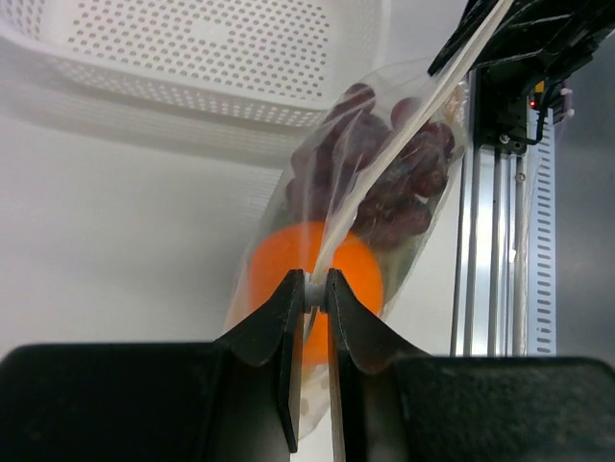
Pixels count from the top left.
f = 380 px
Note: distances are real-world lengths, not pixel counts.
| the spot at pixel (242, 155) → the spot at pixel (240, 426) length | 37 cm. |
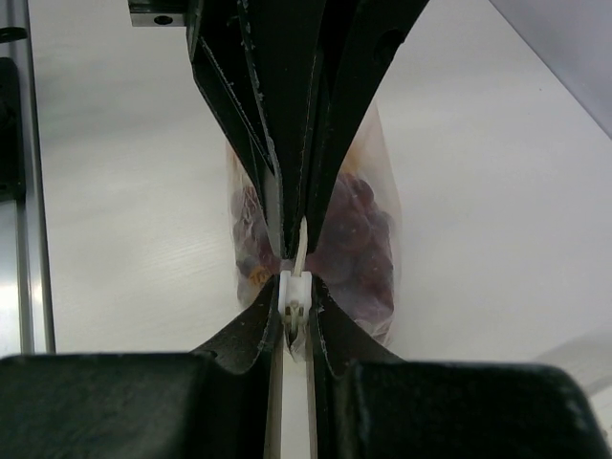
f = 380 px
| the spot at pixel (532, 134) → the spot at pixel (336, 307) length | 51 cm. |
